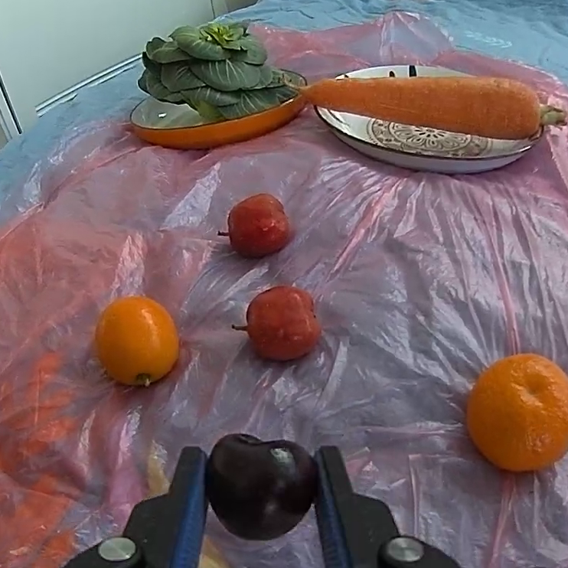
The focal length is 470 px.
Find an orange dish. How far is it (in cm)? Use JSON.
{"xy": [217, 128], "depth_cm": 35.6}
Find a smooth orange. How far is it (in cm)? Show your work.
Pixel: (137, 339)
Edges: (137, 295), (137, 386)
Apparent size = 386 - 295 = 91 px
Actual size ≈ 4.2 cm
Distance from the camera = focal length * actual size / apparent size = 470 * 4.2 / 91 = 21.7 cm
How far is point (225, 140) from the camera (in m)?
0.365
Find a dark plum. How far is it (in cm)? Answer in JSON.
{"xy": [263, 487], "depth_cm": 10.8}
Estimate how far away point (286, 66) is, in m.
0.441
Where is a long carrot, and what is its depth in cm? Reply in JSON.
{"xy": [426, 106], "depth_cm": 30.7}
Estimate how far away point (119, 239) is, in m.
0.268
